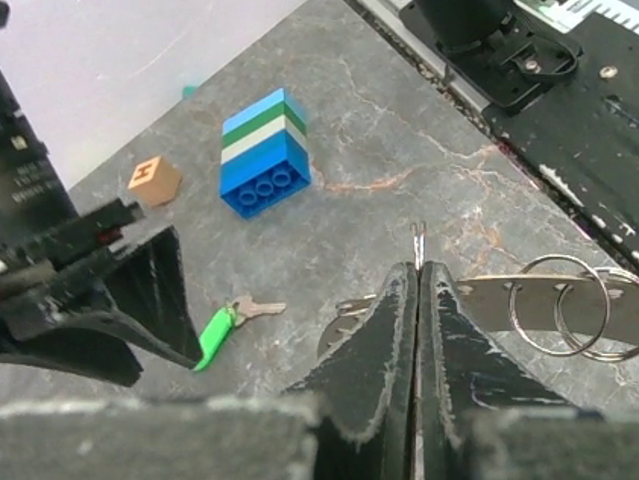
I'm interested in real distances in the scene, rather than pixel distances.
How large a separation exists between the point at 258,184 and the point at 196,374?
5.68 inches

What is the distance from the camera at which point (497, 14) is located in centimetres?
45.4

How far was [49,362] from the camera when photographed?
1.143 ft

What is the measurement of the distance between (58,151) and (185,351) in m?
0.495

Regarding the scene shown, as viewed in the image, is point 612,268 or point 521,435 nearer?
point 521,435

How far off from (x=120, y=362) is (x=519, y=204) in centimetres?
24.3

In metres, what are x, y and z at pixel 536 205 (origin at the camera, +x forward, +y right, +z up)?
(0.377, 0.129, 0.020)

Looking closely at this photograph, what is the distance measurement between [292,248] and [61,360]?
181 millimetres

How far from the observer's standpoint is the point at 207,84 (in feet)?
2.386

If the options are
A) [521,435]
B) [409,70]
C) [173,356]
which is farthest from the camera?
[409,70]

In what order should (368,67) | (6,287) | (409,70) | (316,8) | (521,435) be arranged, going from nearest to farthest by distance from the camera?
(521,435)
(6,287)
(409,70)
(368,67)
(316,8)

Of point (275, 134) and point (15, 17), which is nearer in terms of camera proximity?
point (275, 134)

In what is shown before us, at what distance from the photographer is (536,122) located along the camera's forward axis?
413 millimetres

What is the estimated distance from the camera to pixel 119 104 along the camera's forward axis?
0.771 meters

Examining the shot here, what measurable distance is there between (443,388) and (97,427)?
52 mm

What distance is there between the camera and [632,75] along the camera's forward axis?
1.255ft

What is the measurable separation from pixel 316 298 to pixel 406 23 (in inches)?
10.48

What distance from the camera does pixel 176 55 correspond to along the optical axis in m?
0.756

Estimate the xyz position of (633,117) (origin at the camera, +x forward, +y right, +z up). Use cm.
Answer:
(36.5, 18.7, 7.3)

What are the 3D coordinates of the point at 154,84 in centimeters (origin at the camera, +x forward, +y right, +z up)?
(76.9, -18.2, 17.7)

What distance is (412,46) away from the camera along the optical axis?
54.6 cm

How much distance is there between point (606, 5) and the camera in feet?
1.422

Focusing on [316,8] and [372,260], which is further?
[316,8]
